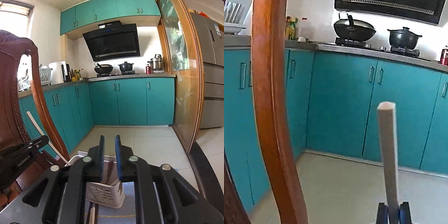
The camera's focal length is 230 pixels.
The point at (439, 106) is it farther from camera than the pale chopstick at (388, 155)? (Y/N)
Y
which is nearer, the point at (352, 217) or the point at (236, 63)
the point at (236, 63)
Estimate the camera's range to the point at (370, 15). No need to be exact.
1.8m
